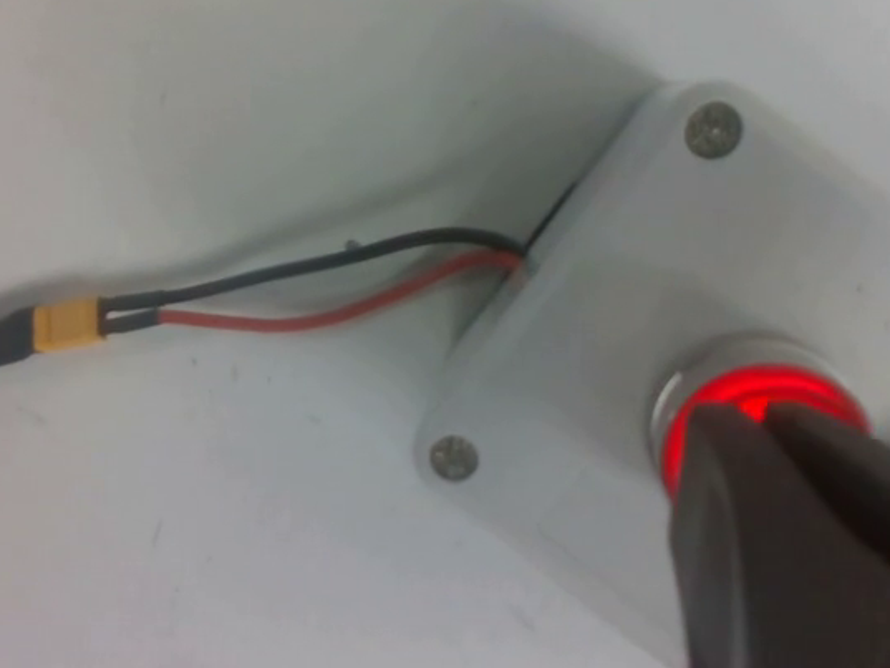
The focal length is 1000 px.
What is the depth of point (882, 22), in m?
0.194
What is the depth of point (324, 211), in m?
0.219
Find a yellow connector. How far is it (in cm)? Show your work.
Location: (68, 327)
Opposite edges: (34, 330), (97, 319)
Span in the image = sqrt((97 - 34)^2 + (330 - 319)^2) = 64 px
Actual span: about 1.5 cm
Depth = focal length * actual span / span in the image = 1000 * 1.5 / 64 = 23.4 cm
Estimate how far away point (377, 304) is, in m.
0.220
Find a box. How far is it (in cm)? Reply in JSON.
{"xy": [582, 314], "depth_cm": 14.5}
